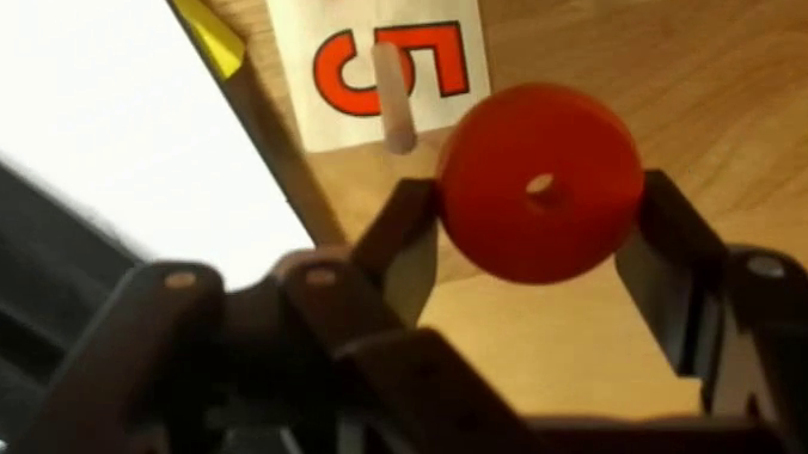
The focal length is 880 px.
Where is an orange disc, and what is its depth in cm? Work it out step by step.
Pixel: (540, 178)
Endpoints: (439, 183), (642, 183)
Size in the image = 642 − 439 = 203 px
Physical size ≈ 3.5 cm
Distance from the camera = focal length × physical size / size in the image = 880 × 3.5 / 203 = 15.2 cm
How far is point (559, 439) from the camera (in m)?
0.09
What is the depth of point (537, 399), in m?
0.31
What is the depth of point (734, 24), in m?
0.25
